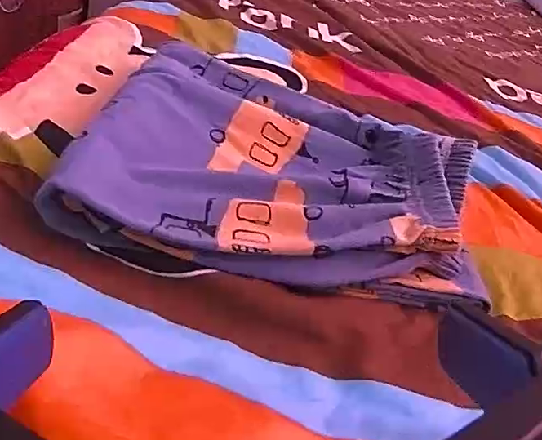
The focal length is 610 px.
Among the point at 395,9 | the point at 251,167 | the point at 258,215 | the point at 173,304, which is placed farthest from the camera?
the point at 395,9

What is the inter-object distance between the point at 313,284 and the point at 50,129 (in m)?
0.183

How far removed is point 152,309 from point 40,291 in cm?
4.7

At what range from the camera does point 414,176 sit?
33.4 centimetres

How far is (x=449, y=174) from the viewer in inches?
13.19

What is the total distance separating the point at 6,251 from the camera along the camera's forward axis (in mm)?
244

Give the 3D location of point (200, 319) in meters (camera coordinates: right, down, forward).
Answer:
(-0.029, 0.042, 0.249)

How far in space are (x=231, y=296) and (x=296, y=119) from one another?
14.5 cm

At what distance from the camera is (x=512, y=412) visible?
76 millimetres

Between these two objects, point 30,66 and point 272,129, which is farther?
point 30,66

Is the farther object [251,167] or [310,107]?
[310,107]

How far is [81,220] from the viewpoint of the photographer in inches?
10.54

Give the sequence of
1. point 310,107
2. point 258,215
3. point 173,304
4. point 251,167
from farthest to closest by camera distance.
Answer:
point 310,107 > point 251,167 > point 258,215 > point 173,304

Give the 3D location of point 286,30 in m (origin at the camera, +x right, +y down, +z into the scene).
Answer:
(0.020, -0.221, 0.688)

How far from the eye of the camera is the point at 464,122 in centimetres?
56.7

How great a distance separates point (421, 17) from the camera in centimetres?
95.0

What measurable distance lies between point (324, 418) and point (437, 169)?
168 mm

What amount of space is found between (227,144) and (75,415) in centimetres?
21.6

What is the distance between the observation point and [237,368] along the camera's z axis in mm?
233

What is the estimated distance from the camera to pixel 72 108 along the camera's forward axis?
372 mm

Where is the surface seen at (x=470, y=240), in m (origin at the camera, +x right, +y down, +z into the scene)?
(0.129, 0.015, 0.379)

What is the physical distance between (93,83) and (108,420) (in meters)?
0.304

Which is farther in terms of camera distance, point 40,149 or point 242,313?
point 40,149
